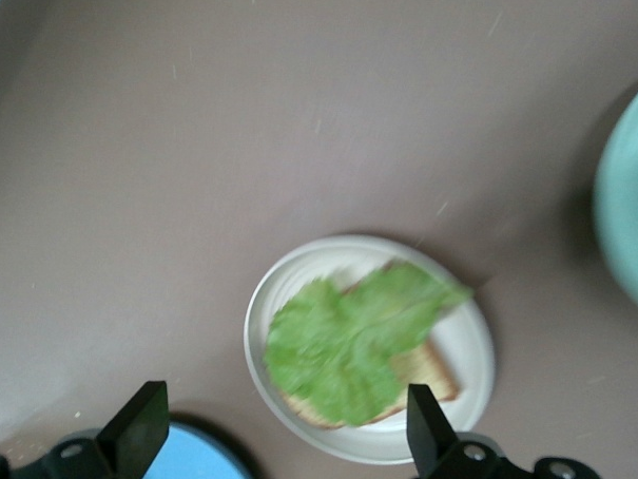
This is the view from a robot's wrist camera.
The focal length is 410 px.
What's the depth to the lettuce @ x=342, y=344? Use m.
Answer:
0.325 m
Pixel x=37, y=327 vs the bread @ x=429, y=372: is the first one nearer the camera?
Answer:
no
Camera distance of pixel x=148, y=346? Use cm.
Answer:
43.0 cm
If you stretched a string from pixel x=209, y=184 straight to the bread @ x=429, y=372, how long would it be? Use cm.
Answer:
23.7 cm
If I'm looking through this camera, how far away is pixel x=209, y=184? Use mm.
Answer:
354 mm
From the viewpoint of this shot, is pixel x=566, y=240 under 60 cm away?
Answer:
yes
